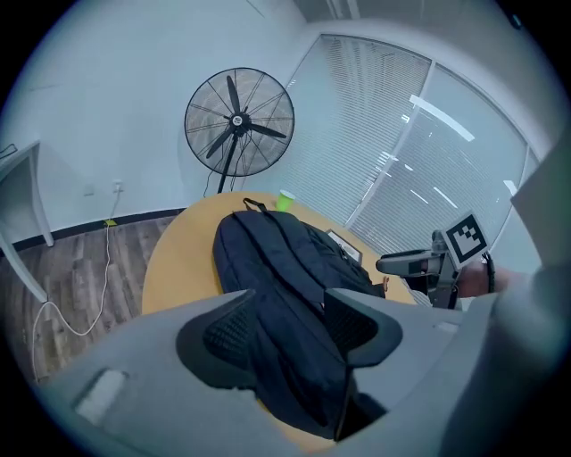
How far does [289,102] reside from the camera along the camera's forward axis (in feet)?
2.356

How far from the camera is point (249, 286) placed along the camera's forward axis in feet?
0.544

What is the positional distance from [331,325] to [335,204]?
3.127 ft

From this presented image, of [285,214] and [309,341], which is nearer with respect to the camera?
[309,341]

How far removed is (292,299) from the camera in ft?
0.638

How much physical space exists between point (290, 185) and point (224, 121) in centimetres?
68.6

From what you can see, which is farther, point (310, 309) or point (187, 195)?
point (187, 195)

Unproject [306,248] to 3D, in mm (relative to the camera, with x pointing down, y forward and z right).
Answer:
(55, 333, 46)

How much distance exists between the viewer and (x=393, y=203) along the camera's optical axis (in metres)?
0.748

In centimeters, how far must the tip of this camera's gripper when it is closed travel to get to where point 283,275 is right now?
11.3

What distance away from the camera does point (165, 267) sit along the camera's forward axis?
0.167 m

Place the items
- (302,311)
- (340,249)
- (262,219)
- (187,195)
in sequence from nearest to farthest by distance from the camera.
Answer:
(302,311) < (262,219) < (340,249) < (187,195)

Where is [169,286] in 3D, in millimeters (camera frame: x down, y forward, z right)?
(88, 150, -172)

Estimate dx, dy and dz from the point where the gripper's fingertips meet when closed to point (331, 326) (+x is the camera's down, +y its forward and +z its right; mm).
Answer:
(17, -30, 23)

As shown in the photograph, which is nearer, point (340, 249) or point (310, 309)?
point (310, 309)

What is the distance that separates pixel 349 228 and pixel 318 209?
10.74 inches

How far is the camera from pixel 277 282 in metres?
0.212

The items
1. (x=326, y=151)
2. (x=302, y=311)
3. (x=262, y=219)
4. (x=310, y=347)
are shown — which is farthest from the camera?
(x=326, y=151)

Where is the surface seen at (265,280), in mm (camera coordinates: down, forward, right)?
(84, 200, -35)

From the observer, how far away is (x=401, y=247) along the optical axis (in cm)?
75.1

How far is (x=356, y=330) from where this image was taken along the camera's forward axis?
5.6 centimetres

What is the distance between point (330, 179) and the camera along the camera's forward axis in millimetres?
933

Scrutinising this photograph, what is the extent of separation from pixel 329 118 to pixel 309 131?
190 millimetres

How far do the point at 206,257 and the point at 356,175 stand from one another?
3.172 ft

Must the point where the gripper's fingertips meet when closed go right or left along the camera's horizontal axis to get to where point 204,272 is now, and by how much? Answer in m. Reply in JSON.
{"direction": "left", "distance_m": 0.149}

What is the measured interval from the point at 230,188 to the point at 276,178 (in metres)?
0.478

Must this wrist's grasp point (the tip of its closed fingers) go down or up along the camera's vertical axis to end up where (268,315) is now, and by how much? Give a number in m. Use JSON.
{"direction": "down", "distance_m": 0.058}
